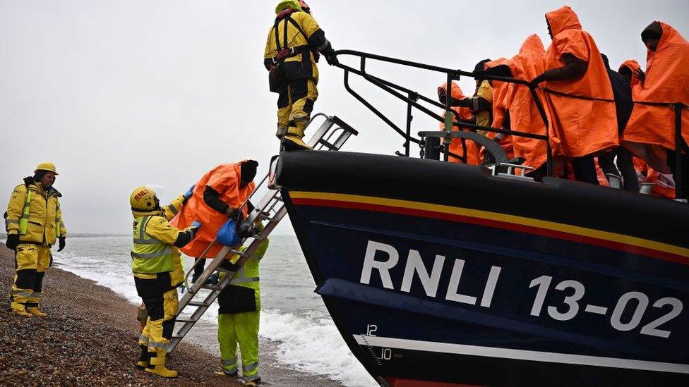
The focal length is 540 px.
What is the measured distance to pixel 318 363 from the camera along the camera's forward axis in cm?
666

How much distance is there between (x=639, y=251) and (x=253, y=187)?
3.40 meters

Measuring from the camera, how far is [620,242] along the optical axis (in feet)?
9.35

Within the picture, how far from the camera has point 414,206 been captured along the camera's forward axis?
2.89m

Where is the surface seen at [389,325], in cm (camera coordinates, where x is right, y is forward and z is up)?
(25, 304, -75)

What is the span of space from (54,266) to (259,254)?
19.1 m

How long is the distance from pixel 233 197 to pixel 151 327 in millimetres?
1337

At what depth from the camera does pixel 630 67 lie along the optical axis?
3.97 meters

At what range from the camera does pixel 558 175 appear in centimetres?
346

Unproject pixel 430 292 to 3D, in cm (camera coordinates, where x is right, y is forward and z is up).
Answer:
(47, 295, -55)

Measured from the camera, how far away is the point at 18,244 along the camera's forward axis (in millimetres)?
6238

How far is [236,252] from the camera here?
4.77 meters

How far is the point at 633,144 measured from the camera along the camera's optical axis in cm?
330

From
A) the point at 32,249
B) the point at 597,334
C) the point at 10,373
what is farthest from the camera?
the point at 32,249

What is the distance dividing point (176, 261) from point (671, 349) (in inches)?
157

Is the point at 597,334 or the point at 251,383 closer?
the point at 597,334

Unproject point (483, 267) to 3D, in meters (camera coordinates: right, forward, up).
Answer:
(0.75, 2.91, -0.40)

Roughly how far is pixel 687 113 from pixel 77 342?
502cm

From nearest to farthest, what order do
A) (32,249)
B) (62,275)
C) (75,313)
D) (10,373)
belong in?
(10,373)
(32,249)
(75,313)
(62,275)

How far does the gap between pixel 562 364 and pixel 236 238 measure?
277 cm

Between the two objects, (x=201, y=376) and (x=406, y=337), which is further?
(x=201, y=376)

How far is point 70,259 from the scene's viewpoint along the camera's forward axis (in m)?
28.0

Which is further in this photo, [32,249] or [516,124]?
[32,249]
